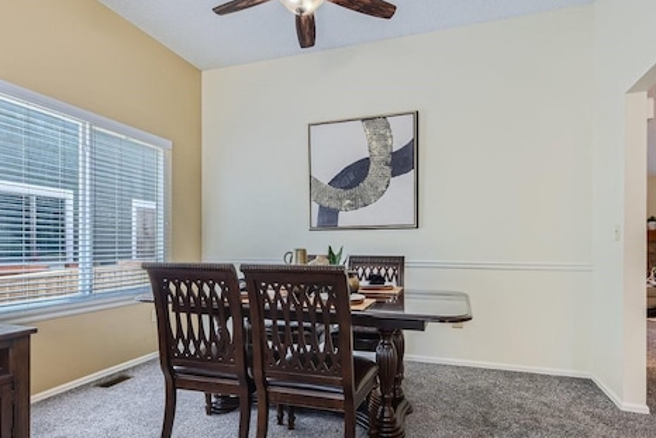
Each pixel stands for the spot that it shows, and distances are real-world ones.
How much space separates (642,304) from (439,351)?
57.9 inches

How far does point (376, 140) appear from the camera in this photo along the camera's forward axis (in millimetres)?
3719

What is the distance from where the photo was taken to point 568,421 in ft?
7.60

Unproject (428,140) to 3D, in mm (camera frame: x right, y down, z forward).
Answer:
(855, -664, 3598)

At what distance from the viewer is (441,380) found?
9.84 feet

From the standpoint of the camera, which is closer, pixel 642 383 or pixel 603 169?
pixel 642 383

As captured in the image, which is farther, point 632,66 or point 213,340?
point 632,66

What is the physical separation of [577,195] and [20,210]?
155 inches

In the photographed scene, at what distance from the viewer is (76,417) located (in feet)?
7.51

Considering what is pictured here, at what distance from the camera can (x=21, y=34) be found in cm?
261

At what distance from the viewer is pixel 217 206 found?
14.0ft

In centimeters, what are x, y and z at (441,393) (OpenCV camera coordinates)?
(76, 118, 274)

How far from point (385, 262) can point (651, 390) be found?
1.97 metres

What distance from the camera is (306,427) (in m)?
2.20

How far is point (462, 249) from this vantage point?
11.4 feet

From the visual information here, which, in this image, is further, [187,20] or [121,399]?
[187,20]

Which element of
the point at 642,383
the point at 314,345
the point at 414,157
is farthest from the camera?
the point at 414,157

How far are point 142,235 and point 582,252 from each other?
3.62 m

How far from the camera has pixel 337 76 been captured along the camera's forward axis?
3914 millimetres

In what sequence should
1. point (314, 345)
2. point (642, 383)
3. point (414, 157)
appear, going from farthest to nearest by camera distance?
1. point (414, 157)
2. point (642, 383)
3. point (314, 345)

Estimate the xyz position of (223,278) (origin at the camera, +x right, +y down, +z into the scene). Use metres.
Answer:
(-0.44, 0.25, 1.70)

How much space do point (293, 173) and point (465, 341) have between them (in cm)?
216

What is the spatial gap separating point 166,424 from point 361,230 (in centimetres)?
230
